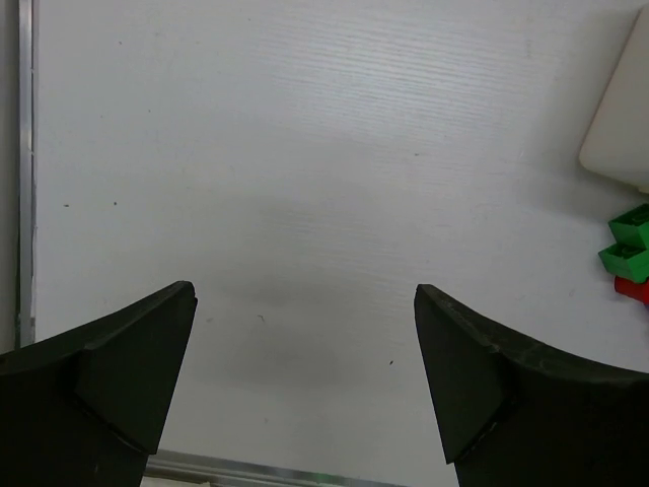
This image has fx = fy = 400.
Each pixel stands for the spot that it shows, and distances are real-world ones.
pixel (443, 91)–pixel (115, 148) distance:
10.4 inches
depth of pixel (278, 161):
12.4 inches
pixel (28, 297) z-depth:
13.7 inches
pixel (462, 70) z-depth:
11.7 inches
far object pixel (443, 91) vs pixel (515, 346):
pixel (443, 91)
